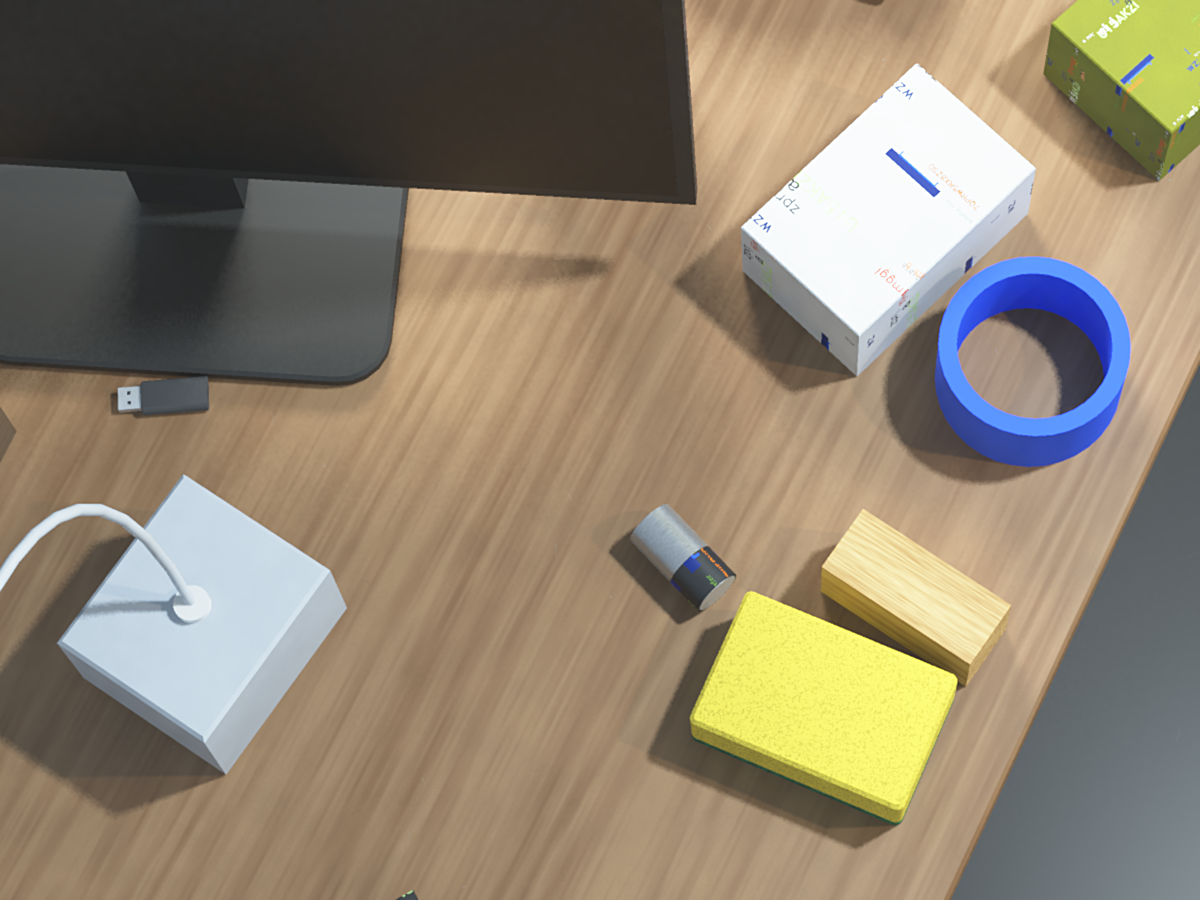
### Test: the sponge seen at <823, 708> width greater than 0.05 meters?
yes

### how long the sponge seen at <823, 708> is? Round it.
~0.1 meters

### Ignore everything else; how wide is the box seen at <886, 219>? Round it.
~0.1 meters

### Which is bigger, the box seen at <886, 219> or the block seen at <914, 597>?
the box

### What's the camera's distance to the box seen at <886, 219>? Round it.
~1.7 meters

